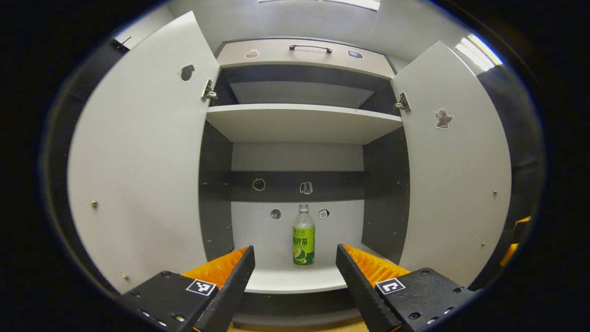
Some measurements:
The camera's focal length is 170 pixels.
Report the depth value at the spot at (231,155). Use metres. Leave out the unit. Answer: 0.54
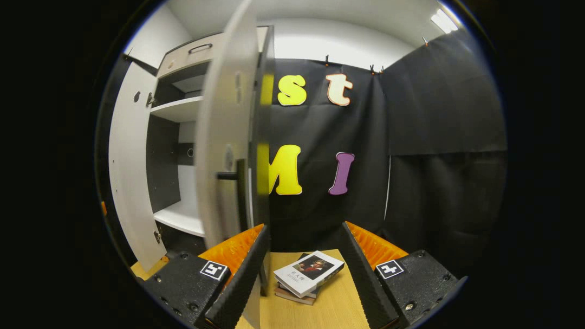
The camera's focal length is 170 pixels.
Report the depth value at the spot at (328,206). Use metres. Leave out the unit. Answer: 0.96
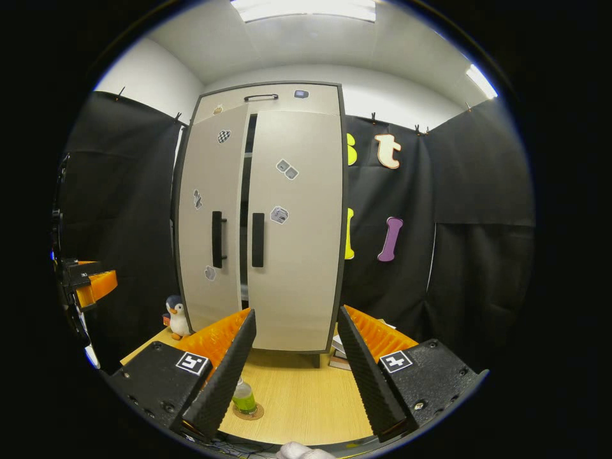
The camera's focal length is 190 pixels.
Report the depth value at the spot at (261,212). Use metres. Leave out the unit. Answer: 0.47
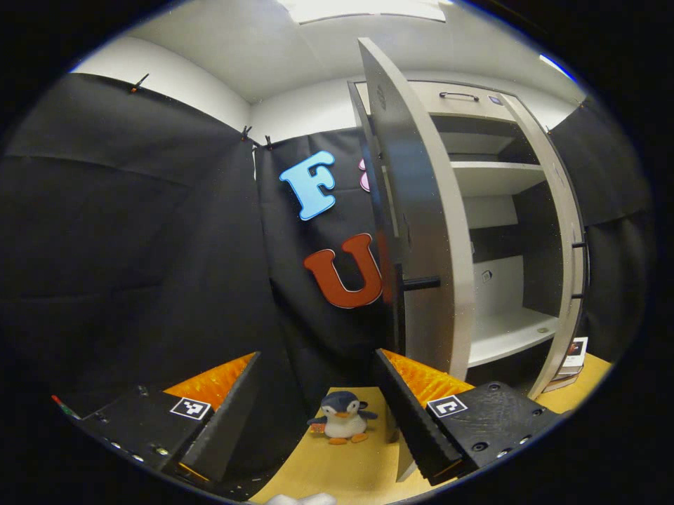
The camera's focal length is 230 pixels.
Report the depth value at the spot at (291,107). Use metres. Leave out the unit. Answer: 1.37
